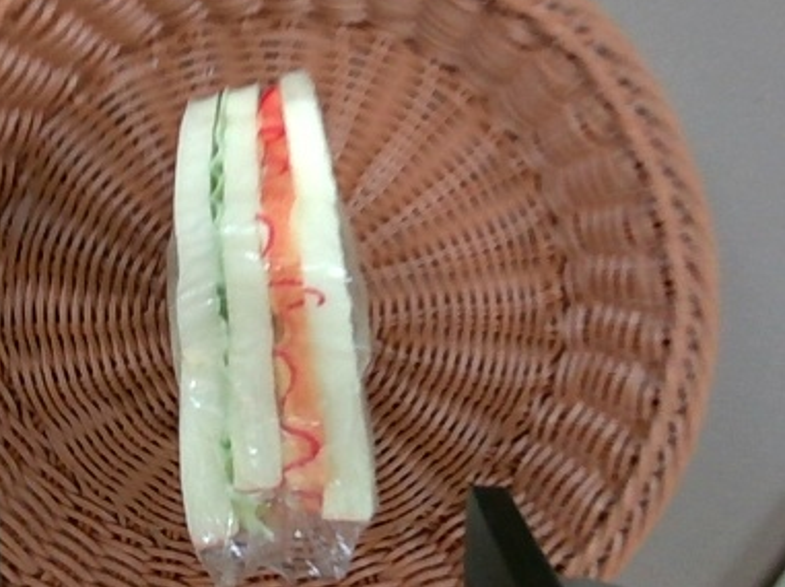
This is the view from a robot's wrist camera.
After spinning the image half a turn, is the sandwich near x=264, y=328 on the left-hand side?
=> no
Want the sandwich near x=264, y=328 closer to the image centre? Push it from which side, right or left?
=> left
